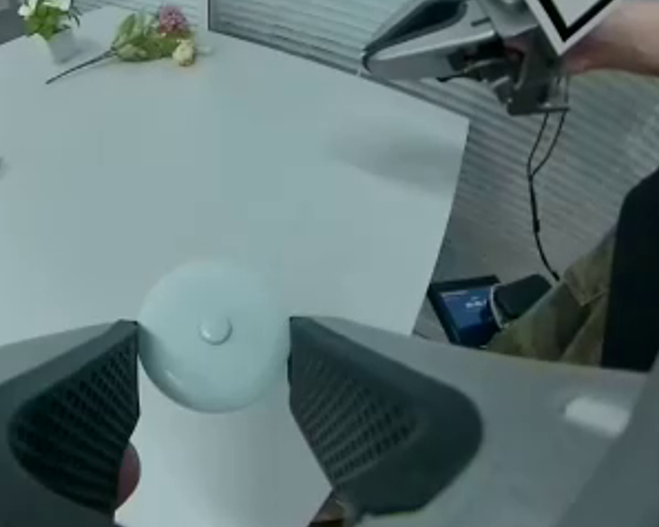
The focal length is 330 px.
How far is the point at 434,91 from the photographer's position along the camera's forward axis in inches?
22.85

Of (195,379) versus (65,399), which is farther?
(195,379)

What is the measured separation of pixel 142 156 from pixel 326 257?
26.2cm

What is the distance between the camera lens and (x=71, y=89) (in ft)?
1.30

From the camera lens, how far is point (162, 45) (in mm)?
482

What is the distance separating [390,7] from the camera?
1.626ft

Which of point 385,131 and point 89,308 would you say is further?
point 385,131

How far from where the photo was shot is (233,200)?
0.36 meters

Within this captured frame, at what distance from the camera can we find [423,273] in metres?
0.37

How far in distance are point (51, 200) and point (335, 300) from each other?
13.11 inches

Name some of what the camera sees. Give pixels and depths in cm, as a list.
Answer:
- round tape measure [213,346]: 11.8 cm

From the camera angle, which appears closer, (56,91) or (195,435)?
(195,435)

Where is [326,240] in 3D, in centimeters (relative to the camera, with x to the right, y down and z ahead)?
(-0.3, -2.4, 36.5)

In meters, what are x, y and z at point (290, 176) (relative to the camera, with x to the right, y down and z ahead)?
(-0.044, -0.106, 0.404)

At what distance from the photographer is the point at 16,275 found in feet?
0.80

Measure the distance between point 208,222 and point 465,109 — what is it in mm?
505

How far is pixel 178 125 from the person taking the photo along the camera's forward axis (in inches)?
16.05

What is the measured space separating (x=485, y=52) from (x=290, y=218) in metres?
0.24
